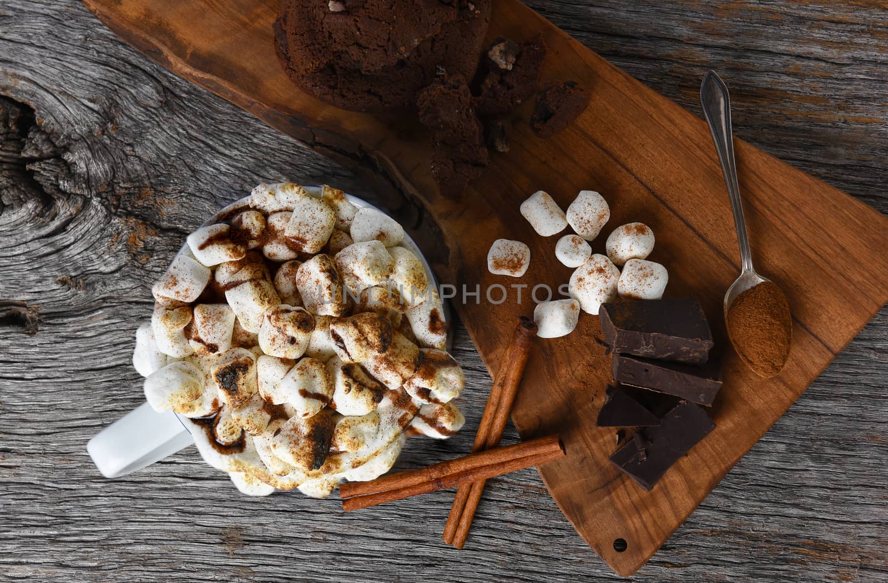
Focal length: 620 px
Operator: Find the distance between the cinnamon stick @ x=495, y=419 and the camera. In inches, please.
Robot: ~9.5 in.
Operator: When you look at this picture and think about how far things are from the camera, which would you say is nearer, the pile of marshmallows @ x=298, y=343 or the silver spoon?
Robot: The pile of marshmallows.
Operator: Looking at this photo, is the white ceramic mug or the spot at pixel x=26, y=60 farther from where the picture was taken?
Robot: The spot at pixel x=26, y=60.
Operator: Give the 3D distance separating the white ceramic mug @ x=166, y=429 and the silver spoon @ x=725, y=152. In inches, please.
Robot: ~8.7 in.
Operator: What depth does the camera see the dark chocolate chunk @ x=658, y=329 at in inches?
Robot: ~8.5 in.
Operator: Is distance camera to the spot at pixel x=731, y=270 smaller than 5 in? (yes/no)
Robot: No.
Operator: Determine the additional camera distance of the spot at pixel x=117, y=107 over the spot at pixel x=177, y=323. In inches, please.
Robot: ~2.4 in.
